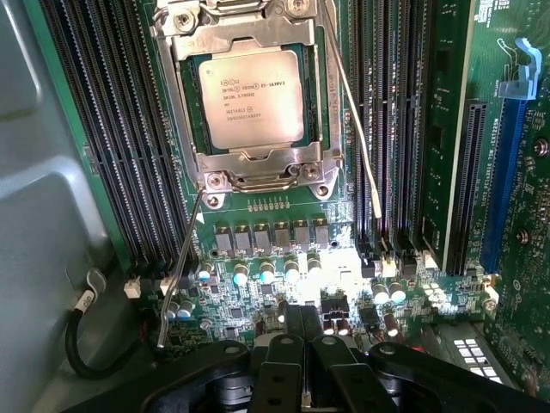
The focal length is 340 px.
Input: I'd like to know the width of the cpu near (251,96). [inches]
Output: 1.7
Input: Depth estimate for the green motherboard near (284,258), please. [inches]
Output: 7.5
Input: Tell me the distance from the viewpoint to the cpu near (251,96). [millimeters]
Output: 147
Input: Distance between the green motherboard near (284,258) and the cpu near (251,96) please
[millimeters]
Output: 89
